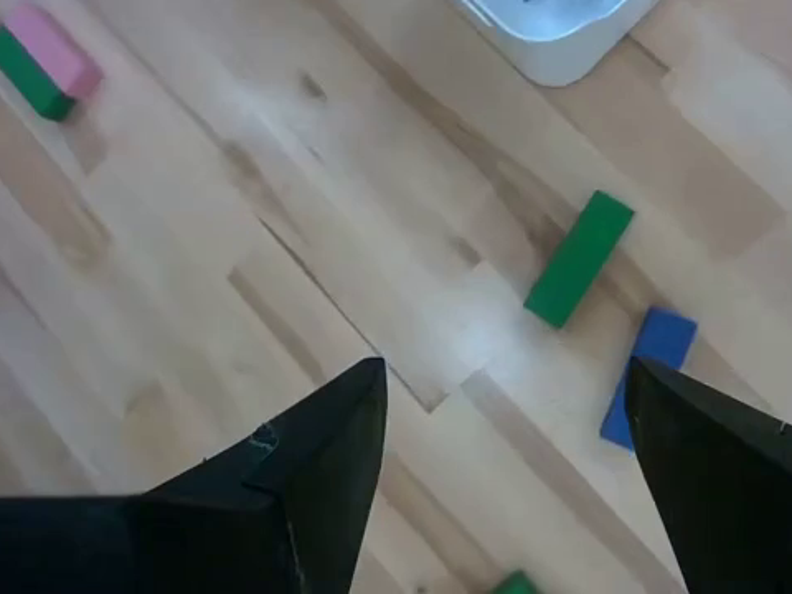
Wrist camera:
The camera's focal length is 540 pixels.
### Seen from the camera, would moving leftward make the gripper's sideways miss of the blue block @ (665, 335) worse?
yes

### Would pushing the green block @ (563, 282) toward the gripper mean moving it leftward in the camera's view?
yes

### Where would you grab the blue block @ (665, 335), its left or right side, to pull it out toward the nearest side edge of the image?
right

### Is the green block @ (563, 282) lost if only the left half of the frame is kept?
yes

